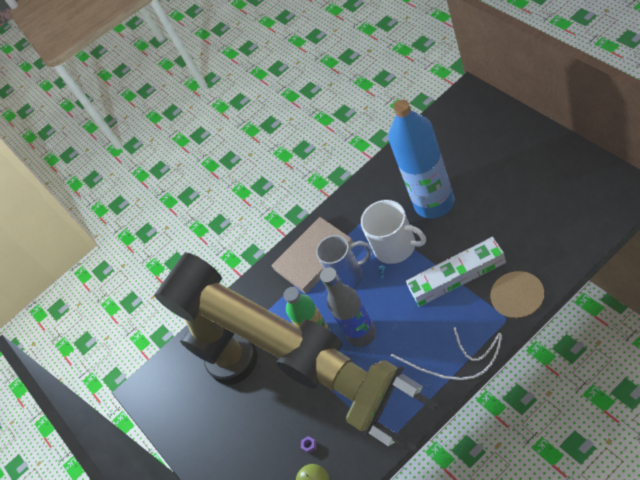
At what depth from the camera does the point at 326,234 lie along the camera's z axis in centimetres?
194.5

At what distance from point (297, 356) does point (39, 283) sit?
1.701 m

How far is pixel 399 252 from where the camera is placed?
185.1 centimetres

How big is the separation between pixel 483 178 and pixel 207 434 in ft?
2.566

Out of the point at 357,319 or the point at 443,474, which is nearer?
the point at 357,319

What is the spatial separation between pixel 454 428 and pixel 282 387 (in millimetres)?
693

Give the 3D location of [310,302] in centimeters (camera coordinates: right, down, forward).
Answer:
(-1.8, 12.0, 173.7)

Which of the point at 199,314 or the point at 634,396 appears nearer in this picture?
the point at 199,314

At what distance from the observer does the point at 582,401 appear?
2256 millimetres

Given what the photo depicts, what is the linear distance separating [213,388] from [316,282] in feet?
1.002

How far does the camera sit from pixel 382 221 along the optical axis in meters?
1.902

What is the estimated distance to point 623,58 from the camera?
2.812 metres

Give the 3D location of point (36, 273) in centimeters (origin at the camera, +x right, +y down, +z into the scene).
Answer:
(-92.2, 10.9, 294.4)

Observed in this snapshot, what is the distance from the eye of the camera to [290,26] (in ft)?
11.052

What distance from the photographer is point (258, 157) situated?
10.004 ft

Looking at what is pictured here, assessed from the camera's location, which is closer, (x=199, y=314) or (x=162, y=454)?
(x=199, y=314)

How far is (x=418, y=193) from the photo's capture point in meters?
1.847
